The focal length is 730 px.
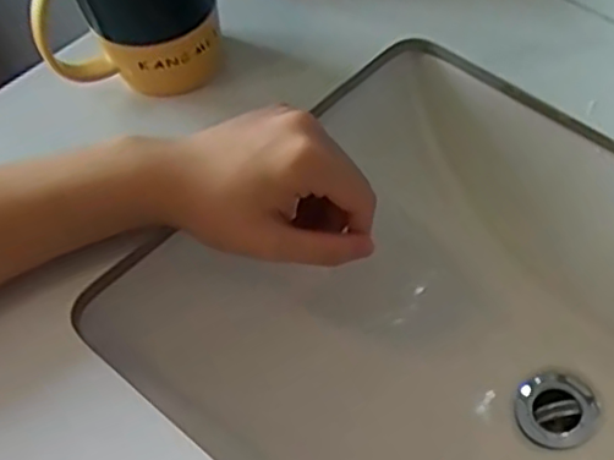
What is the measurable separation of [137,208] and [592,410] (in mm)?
329

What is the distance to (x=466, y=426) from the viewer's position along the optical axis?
47.2 cm

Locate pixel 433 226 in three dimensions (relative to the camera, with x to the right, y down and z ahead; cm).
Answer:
(9.4, -0.1, 53.3)

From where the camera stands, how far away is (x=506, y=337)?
521mm

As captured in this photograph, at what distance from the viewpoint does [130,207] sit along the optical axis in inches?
16.64

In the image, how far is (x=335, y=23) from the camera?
0.57 meters

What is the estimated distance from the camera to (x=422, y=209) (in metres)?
0.53

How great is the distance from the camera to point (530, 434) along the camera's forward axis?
0.49m

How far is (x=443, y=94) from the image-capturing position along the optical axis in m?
0.51

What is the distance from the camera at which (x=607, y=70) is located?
482mm

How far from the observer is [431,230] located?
535 mm

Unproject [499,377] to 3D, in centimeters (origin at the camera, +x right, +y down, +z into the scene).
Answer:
(14.0, 10.6, 50.8)

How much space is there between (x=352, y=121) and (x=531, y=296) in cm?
17.9

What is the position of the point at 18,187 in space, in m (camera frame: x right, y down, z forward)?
(-0.153, -0.020, 0.423)
